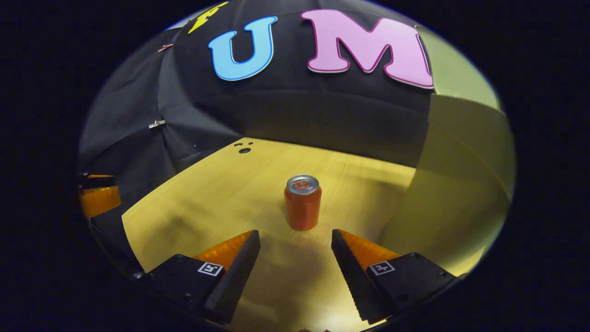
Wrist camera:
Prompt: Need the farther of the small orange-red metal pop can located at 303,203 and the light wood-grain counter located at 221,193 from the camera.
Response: the light wood-grain counter

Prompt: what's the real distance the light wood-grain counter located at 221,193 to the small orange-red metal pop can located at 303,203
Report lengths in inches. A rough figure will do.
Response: 11 inches

